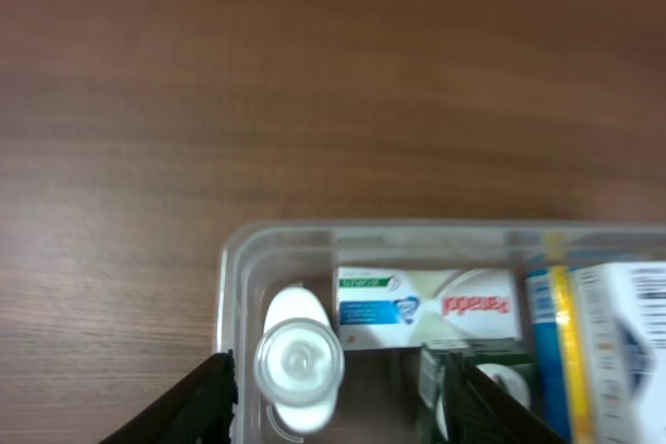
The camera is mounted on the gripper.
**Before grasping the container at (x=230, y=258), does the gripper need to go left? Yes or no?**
Yes

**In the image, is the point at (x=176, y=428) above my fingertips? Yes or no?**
No

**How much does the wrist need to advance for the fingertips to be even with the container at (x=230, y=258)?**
Roughly 9.1 centimeters

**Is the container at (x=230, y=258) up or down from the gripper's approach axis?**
Down

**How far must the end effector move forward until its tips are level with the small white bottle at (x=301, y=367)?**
Roughly 3.1 centimeters

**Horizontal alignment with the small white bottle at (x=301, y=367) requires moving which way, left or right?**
Left

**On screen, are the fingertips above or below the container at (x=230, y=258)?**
Below

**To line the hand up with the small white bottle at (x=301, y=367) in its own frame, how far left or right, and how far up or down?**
1.3 centimeters left; 2.9 centimeters down

